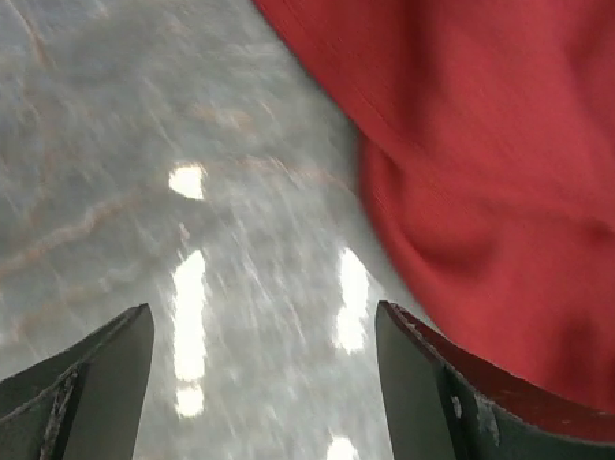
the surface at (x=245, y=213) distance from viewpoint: 19.5 cm
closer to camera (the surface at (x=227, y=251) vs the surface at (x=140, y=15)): The surface at (x=140, y=15)
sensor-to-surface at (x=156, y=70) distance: 16.9 cm
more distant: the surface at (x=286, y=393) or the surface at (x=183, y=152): The surface at (x=286, y=393)
